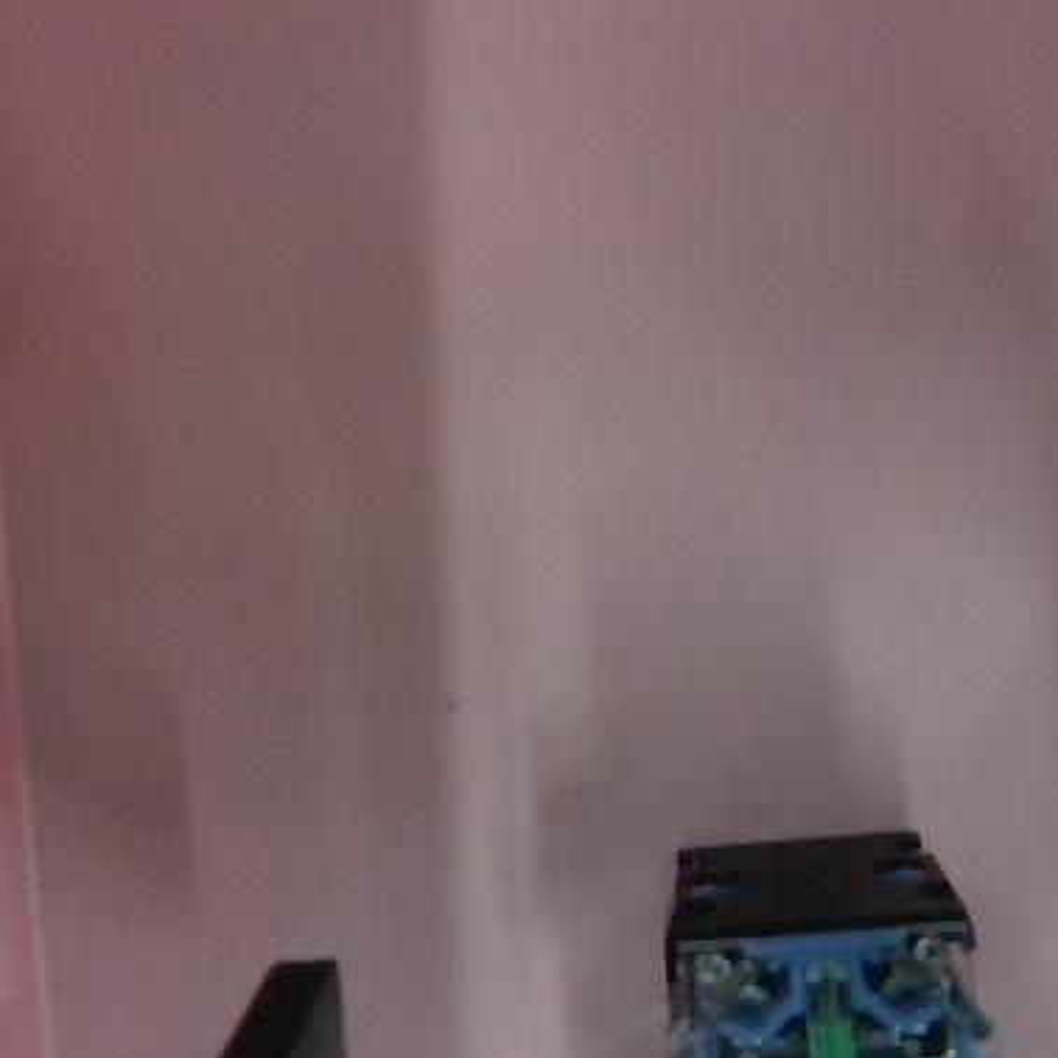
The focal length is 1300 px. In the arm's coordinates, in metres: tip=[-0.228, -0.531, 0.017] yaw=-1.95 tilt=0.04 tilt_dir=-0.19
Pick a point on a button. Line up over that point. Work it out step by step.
Button: at (821, 1017)
Where the gripper would land: (730, 985)
Offset right in the picture ≈ 0.008 m
Offset up in the picture ≈ 0.003 m
Picture right, in the arm's axes = (cos(yaw), sin(yaw)) = (cos(-1.95), sin(-1.95)) = (-0.370, -0.929)
Picture up, in the arm's axes = (-sin(yaw), cos(yaw)) = (0.929, -0.370)
Move = offset right · picture right + offset up · picture up = 0.008 · (-0.370, -0.929) + 0.003 · (0.929, -0.370) = (0.000, -0.009) m
Target = tip + move = (-0.228, -0.531) + (0.000, -0.009) = (-0.228, -0.540) m
Length of the move = √(0.000² + (-0.009)²) = 0.009 m
Lined up before the move (within 0.02 m)? 0.009 < 0.02, so yes
